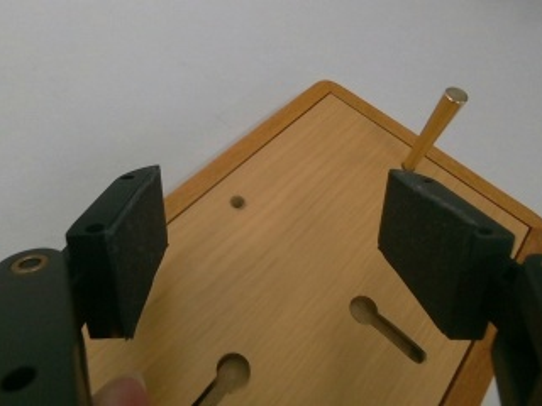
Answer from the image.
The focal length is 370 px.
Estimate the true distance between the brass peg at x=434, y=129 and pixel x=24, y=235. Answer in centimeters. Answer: 16.4 cm.
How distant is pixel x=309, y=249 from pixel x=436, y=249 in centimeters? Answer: 7.2 cm.
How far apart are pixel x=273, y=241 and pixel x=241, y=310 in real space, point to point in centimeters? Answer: 3.2 cm.
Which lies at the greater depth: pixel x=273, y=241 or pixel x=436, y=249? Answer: Pixel x=273, y=241.
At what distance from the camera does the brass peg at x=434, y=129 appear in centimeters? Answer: 14.5 cm.
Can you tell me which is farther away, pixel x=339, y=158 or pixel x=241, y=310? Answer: Pixel x=339, y=158.
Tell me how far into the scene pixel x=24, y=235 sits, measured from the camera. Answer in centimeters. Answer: 13.7 cm.
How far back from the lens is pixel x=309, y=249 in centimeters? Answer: 15.2 cm.
